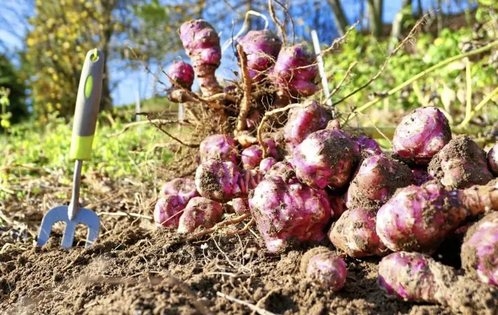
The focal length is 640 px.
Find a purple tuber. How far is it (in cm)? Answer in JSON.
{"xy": [288, 211], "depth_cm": 65.3}
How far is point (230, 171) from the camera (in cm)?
71.4
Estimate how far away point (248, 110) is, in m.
0.836
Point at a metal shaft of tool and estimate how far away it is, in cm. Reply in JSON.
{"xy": [75, 190], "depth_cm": 82.4}
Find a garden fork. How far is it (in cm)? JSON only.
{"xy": [79, 154], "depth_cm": 82.3}
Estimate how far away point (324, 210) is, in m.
0.663
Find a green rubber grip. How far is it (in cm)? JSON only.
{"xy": [87, 106], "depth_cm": 80.6}
